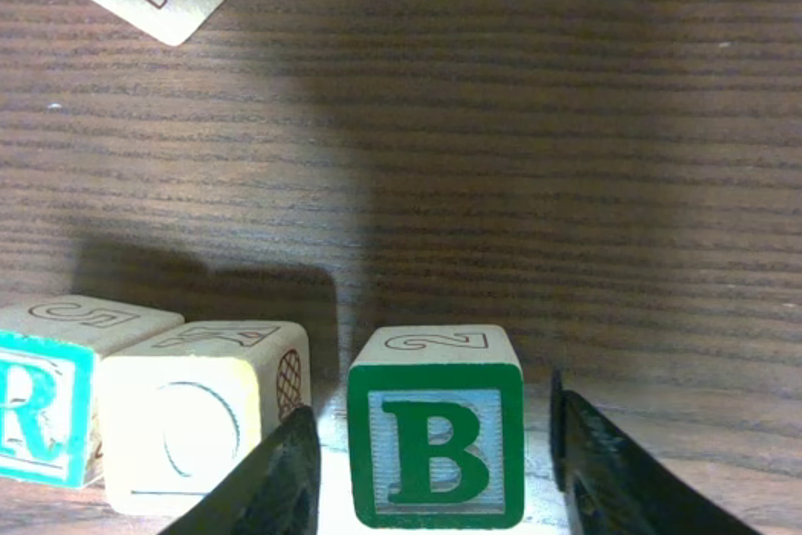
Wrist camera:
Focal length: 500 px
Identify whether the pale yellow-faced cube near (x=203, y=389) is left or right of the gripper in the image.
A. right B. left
B
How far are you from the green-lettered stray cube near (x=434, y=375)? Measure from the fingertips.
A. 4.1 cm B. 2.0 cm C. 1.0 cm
B
